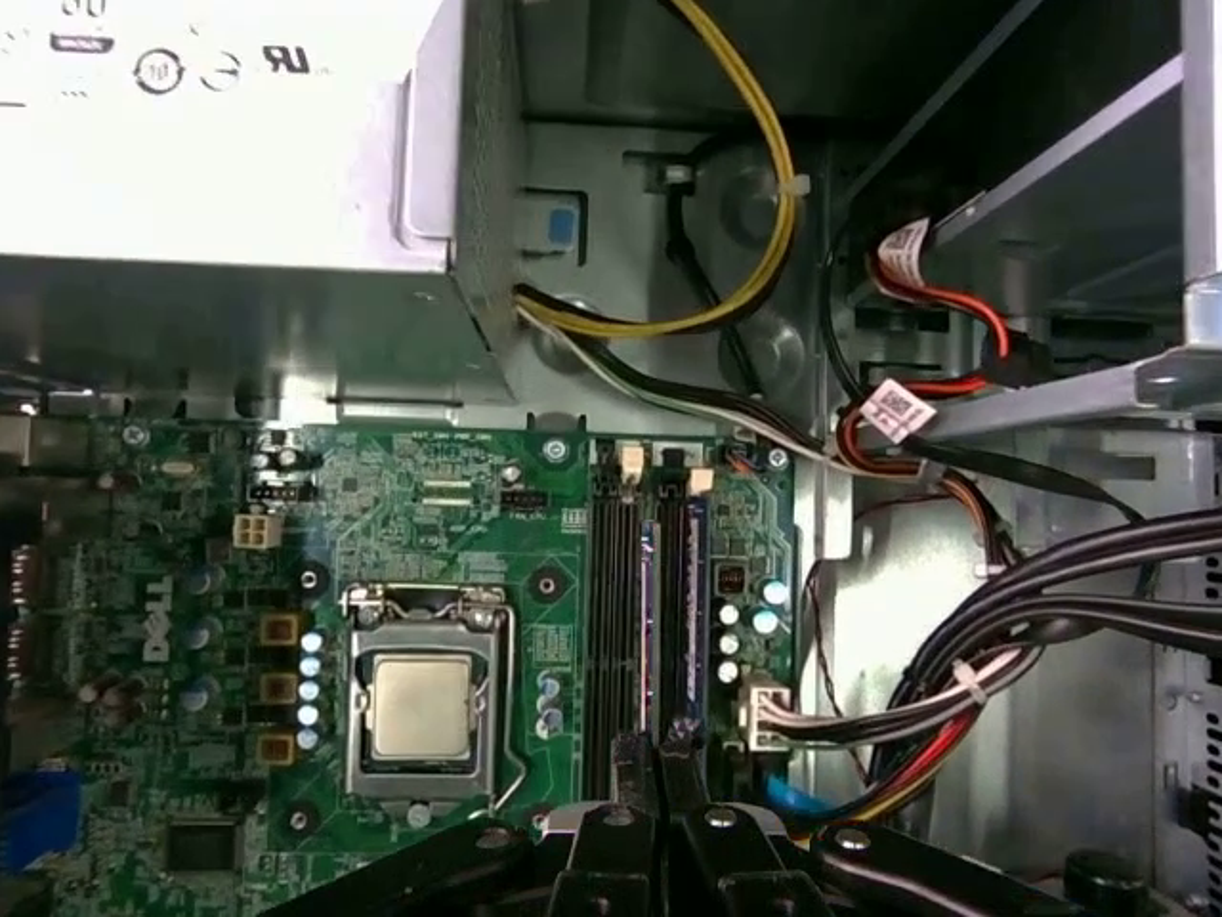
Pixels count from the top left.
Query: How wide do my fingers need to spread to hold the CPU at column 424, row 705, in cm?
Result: 3.2 cm.
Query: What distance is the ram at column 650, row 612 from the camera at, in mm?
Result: 238 mm.
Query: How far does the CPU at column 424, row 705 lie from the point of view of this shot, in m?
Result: 0.233 m.
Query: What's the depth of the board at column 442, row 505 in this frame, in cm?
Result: 24.2 cm.
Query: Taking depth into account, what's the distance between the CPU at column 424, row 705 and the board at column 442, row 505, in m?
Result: 0.062 m.
